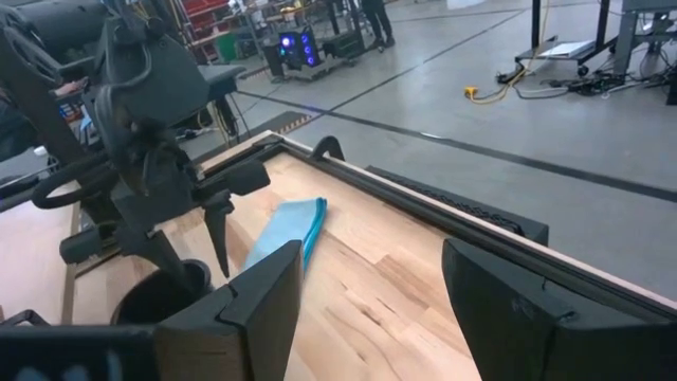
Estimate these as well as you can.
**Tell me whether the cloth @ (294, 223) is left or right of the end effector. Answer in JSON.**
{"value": "left"}

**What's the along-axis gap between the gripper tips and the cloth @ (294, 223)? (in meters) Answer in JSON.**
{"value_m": 0.375}

